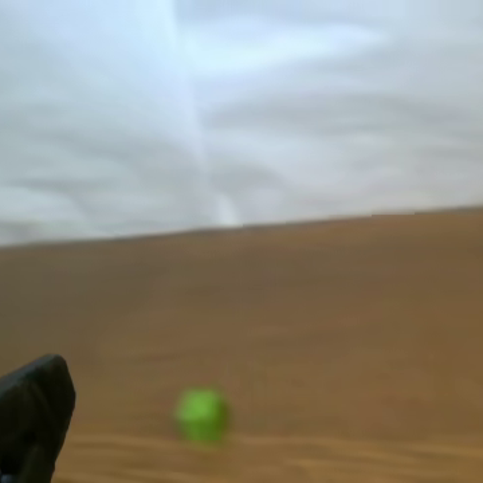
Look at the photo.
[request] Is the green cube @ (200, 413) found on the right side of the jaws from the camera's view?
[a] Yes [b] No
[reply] b
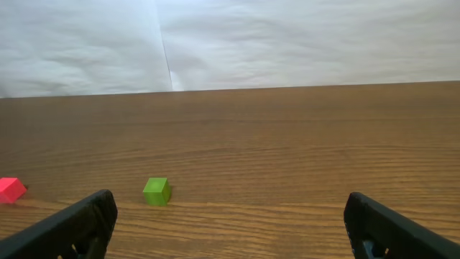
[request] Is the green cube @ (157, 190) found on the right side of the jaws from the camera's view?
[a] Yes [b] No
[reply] b
